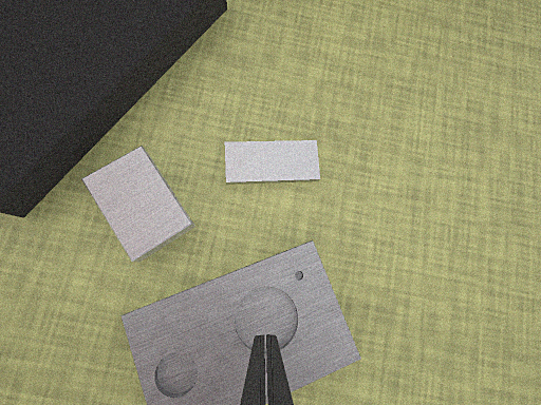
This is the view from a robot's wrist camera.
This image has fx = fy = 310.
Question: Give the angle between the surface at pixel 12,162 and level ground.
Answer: 0°

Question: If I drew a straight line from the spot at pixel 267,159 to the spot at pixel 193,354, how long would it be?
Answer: 5.1 inches

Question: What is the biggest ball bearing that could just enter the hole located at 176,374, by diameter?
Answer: 0.9 inches

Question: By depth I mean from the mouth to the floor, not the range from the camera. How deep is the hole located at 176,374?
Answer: 0.2 inches

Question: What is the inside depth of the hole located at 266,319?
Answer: 0.2 inches

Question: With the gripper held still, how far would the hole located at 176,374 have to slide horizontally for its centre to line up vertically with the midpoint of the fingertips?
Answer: 2.1 inches

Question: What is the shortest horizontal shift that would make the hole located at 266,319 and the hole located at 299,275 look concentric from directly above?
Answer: 1.3 inches

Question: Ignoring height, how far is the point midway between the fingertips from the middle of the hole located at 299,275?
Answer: 1.4 inches

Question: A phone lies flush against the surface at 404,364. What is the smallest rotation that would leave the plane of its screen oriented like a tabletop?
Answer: 0°

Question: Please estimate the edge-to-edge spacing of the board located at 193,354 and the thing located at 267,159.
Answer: 1.7 inches

